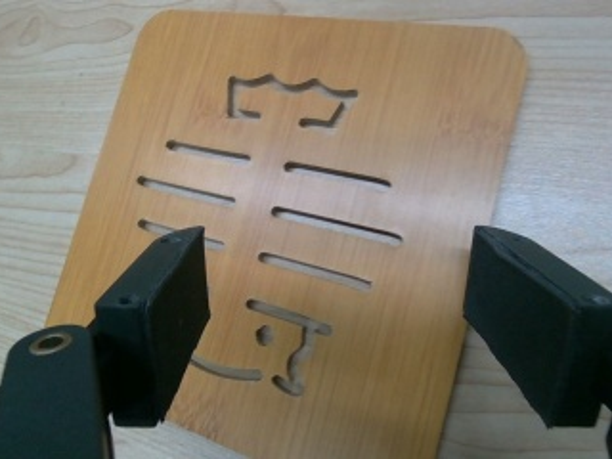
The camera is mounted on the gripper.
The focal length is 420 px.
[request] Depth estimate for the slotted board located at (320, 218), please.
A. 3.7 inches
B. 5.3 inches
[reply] B
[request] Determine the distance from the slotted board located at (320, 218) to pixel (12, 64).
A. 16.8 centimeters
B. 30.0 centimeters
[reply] A
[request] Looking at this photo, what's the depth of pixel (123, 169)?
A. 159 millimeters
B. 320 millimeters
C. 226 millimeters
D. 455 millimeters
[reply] A
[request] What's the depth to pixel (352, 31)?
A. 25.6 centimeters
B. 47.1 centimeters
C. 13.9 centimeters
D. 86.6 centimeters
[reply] C
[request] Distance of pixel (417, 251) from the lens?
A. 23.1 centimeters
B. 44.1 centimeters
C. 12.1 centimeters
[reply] C
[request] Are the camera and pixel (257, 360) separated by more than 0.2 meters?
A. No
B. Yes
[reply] A
